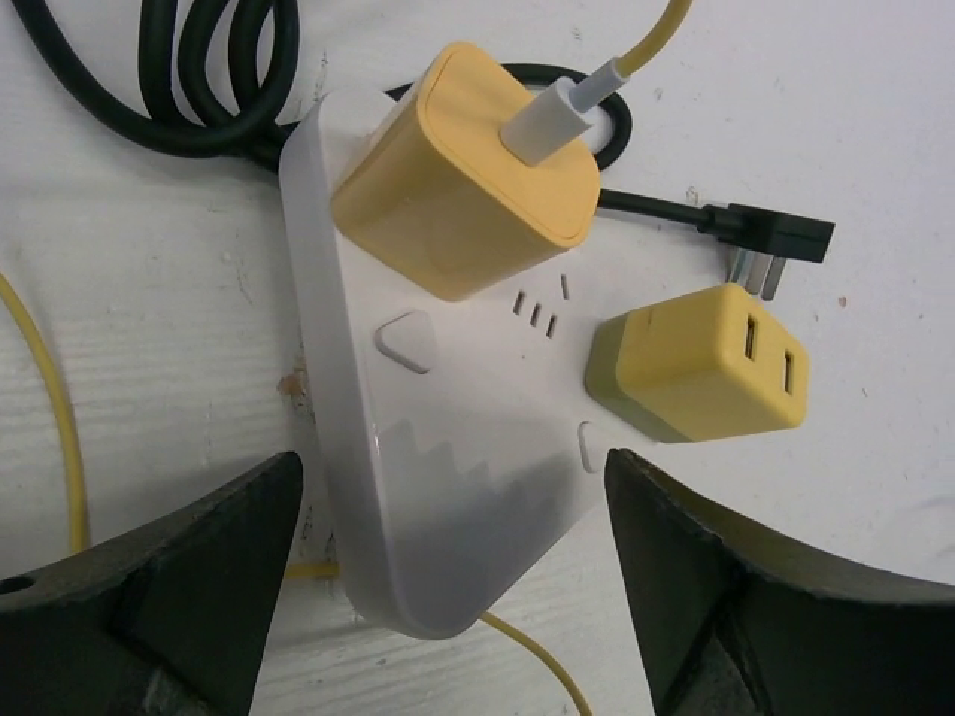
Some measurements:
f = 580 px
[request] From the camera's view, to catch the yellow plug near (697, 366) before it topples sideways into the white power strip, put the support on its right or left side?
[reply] Left
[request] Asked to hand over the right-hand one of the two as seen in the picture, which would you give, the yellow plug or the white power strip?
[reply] The yellow plug
